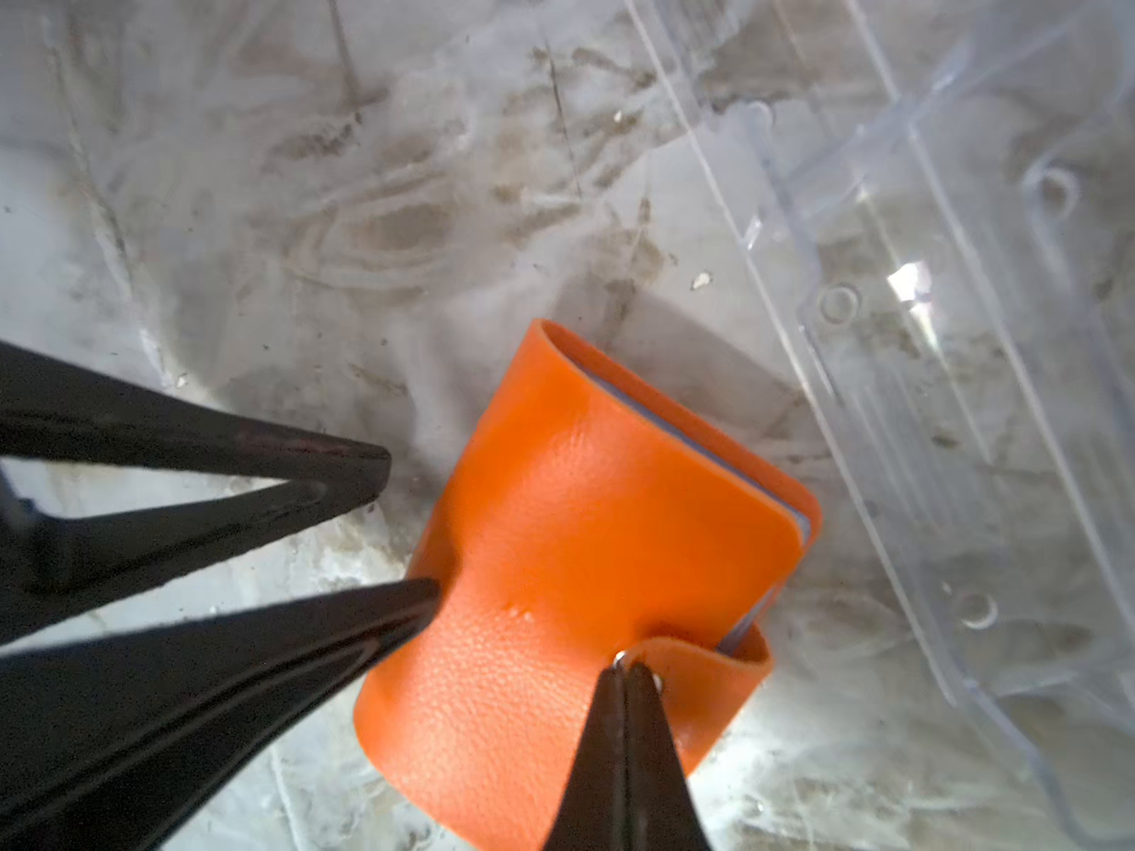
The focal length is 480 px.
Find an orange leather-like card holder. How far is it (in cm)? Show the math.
Position in the image: (614, 533)
Edge pixels: (422, 536), (740, 705)
Span in the image = √((740 − 422)² + (705 − 536)²) = 360 px
True span ≈ 7.7 cm
Distance = focal length × true span ÷ span in the image = 480 × 7.7 ÷ 360 = 10.3 cm
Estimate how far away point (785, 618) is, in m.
0.105
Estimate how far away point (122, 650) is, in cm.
6.0
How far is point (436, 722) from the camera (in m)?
0.106
